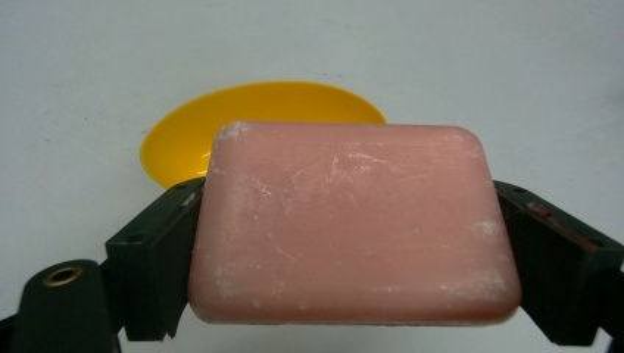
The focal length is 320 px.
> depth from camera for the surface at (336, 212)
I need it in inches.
2.9 inches.
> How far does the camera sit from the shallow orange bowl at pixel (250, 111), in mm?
189 millimetres.
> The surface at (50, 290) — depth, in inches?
2.2 inches.
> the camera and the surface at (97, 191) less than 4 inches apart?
No.
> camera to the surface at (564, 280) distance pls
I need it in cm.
6.4 centimetres.
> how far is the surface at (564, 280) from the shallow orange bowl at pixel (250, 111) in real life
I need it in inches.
6.4 inches.
